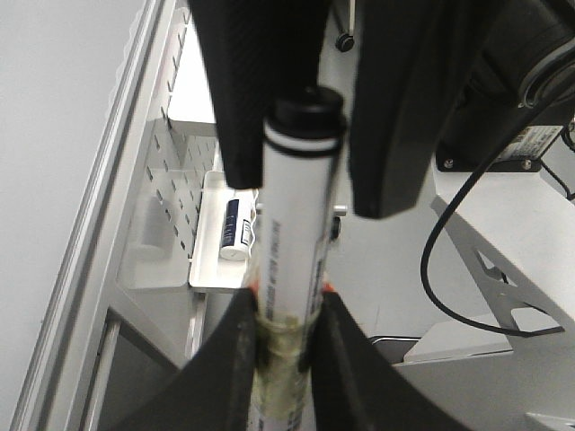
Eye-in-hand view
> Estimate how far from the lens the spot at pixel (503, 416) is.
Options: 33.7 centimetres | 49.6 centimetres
49.6 centimetres
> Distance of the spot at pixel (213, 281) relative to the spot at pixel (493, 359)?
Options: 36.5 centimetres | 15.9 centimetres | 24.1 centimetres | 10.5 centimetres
36.5 centimetres
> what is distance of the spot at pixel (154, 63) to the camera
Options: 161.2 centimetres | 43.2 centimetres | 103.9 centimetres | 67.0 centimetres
43.2 centimetres
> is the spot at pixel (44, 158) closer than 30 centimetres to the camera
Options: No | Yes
Yes
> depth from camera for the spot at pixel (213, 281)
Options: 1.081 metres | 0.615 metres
0.615 metres
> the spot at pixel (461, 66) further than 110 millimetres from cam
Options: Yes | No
No
